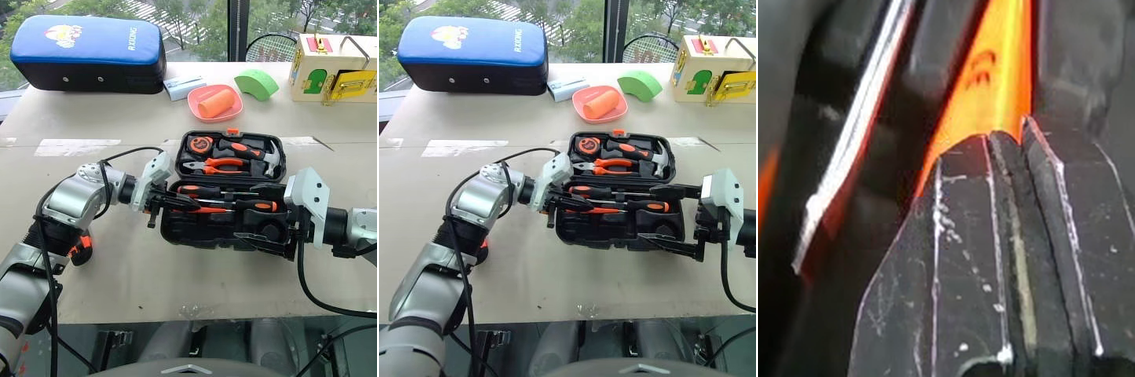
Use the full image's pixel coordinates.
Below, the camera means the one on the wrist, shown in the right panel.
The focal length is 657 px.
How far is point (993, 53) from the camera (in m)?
0.117
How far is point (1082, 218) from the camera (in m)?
0.066
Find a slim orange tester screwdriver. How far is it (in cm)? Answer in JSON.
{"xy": [987, 58], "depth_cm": 11.8}
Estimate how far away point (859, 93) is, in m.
0.109
